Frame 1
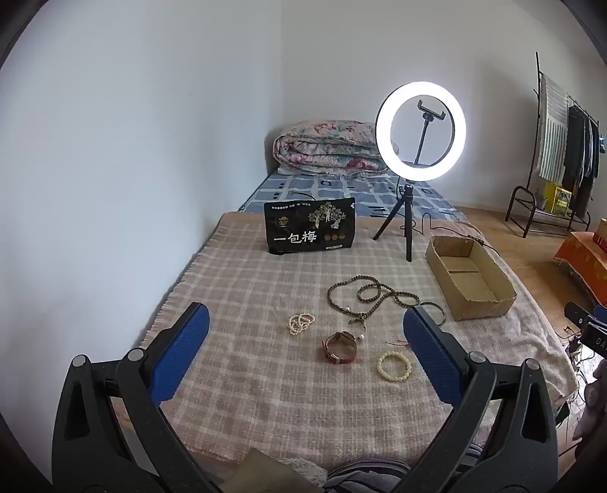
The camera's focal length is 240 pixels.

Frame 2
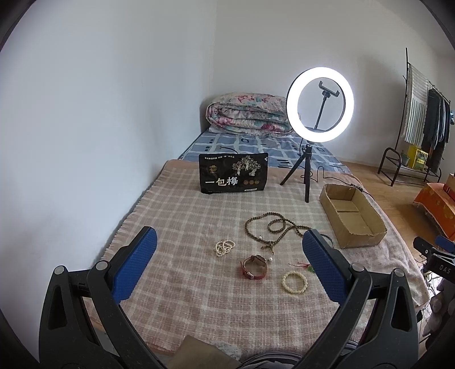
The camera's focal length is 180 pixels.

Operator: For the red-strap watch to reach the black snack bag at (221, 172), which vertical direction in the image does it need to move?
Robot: up
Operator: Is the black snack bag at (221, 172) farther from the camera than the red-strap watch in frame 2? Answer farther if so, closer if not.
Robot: farther
